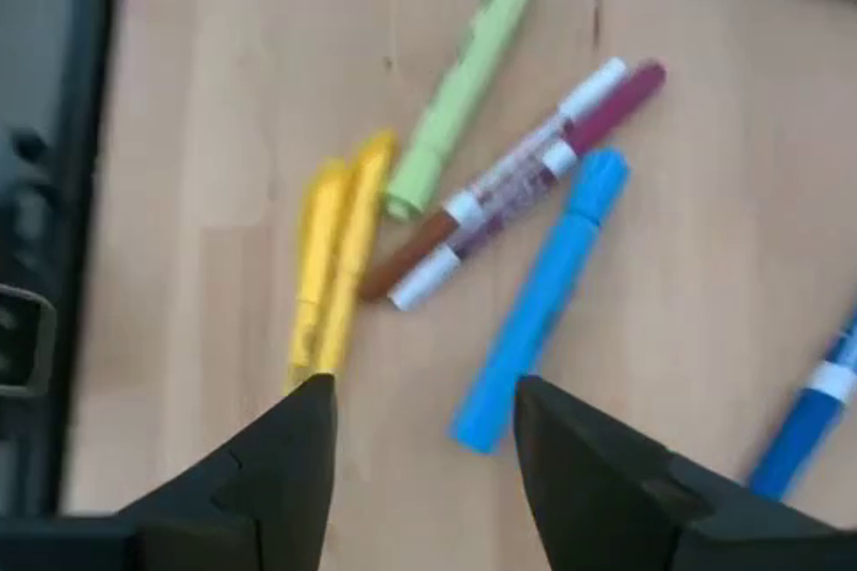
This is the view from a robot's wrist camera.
- After swapping the green marker at (401,204) with the light-blue marker at (603,177), is the green marker at (401,204) on the left or right side of the light-blue marker at (603,177), as seen by the camera? Answer in JSON.
- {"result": "right"}
- If only the right half of the picture were blacked out, would the light-blue marker at (603,177) be mostly blacked out too? Answer in JSON.
- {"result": "yes"}
